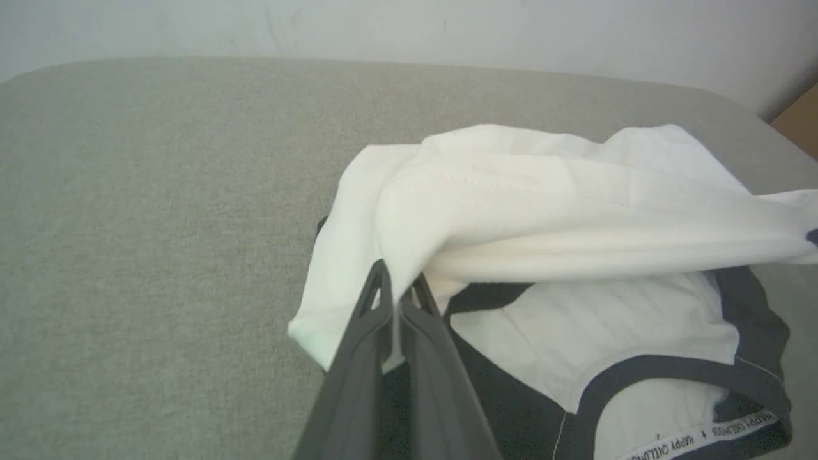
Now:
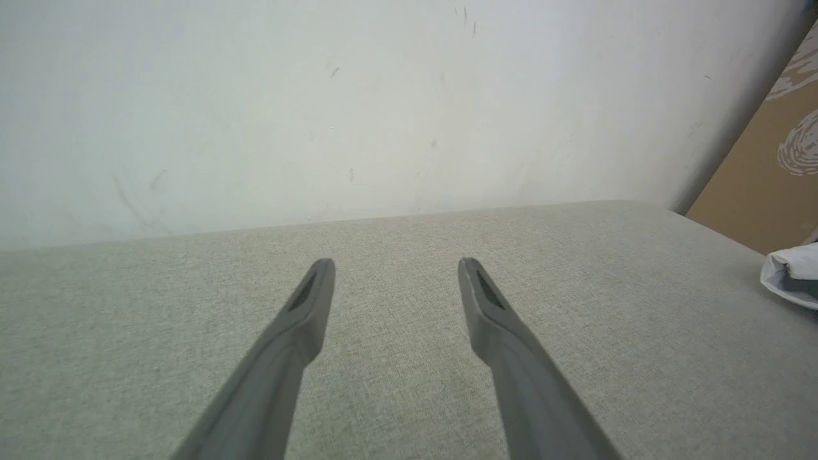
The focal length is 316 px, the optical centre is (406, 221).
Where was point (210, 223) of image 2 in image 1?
[310, 44]
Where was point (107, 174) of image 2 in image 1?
out of view
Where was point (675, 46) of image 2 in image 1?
out of view
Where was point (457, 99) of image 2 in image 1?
out of view
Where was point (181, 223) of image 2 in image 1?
[288, 42]
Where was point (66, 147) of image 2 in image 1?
out of view
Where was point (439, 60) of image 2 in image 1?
out of view
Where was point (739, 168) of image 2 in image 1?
out of view
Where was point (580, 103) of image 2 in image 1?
out of view
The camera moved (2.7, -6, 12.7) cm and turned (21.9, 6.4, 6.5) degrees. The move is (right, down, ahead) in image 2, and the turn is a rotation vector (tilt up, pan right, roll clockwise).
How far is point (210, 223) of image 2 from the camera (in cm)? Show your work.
In image 1: (310, 44)
Lens distortion: small
Corrected for the turn = (310, 44) rotated by (-21.9, -6.4, -6.5) degrees = (272, 189)
Shift in x = 272 - 210 = 62 px
Pixels from centre = 272 - 406 = -134 px
Depth = (focal length * move right - pixels from centre * move ahead) / shift = (316 * 2.7 - (-134) * 12.7) / 62 = (853.2 - (-1701.8)) / 62 = 2555 / 62 = 41.2 cm
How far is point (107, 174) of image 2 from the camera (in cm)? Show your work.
In image 1: out of view, so can't triangulate
Depth ≈ 33.6 cm
